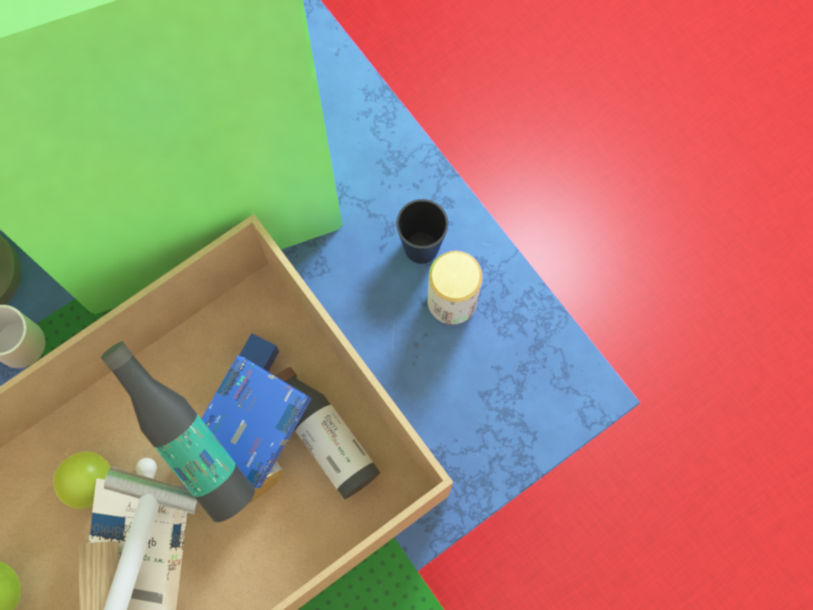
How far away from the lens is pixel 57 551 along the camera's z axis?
142.7cm

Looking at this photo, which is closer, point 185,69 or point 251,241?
point 185,69

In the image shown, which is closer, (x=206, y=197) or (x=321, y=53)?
(x=206, y=197)

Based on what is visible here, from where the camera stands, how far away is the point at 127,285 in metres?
1.45

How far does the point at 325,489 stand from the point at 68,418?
1.143 ft

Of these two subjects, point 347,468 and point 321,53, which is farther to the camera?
point 321,53

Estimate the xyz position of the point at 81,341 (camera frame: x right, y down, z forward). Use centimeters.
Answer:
(-38.3, 4.2, 133.2)

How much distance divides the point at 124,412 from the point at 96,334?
16.5cm

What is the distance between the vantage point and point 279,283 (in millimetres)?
1516

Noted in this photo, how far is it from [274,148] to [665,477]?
44.73 inches

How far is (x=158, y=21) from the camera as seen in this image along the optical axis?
91.3 cm

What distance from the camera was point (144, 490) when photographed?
4.294 feet

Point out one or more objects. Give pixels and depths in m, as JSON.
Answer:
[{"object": "bottle", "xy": [181, 438], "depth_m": 1.247}, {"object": "bulb", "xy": [146, 468], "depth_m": 1.428}]

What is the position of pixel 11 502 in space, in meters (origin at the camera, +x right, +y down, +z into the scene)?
(-0.504, 0.252, 1.442)

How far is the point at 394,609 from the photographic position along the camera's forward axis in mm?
1409

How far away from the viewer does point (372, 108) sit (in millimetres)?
1585

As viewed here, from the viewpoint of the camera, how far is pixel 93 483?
4.543 ft

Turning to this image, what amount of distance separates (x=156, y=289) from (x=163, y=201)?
0.466 ft
